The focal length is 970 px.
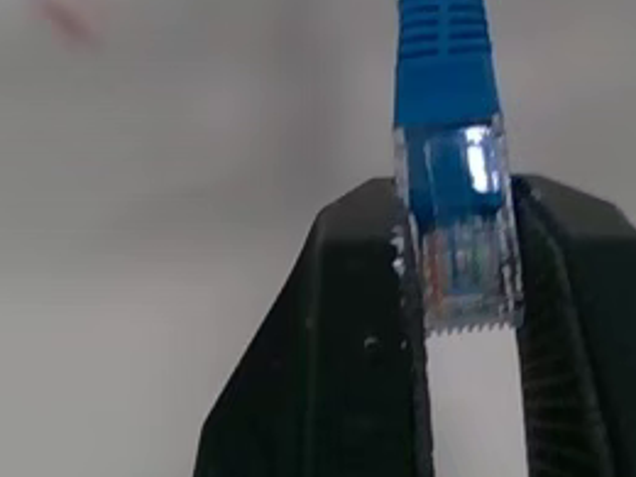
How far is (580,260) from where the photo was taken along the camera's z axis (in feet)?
0.243

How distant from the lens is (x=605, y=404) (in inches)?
2.59

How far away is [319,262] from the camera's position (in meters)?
0.080

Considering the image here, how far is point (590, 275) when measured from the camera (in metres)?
0.073

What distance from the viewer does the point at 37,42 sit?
0.149 metres

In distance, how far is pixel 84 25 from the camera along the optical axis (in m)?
0.150

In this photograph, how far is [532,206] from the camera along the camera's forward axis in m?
0.087

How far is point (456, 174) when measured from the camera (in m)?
0.091

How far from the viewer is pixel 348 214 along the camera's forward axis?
0.090 metres

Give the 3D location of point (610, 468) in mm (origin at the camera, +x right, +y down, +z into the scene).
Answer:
(19, 15, 63)
